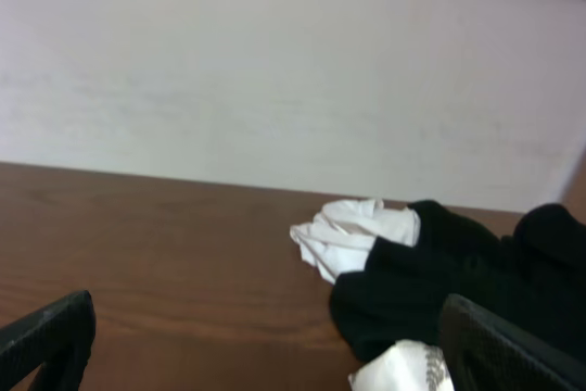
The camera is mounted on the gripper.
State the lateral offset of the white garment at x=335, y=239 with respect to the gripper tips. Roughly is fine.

right by 79 mm

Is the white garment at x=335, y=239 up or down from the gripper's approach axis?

down

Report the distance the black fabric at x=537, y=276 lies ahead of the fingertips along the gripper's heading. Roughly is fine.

234 mm

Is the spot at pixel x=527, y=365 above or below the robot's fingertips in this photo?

below

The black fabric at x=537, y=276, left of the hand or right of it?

right

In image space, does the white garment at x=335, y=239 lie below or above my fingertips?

above

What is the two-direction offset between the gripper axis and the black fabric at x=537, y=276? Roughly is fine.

right by 290 mm; down by 165 mm

